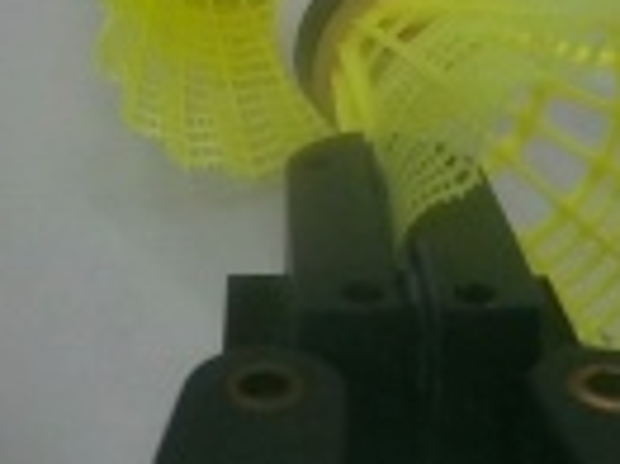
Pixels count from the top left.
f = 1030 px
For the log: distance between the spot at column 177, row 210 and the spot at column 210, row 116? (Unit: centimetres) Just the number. 1.7
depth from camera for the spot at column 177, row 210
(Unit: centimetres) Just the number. 17.5
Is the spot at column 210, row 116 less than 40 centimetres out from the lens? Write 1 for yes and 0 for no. 1
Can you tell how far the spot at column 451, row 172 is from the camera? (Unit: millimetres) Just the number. 100
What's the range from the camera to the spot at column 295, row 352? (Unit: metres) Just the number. 0.077
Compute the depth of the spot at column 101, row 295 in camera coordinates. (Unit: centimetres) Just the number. 16.7
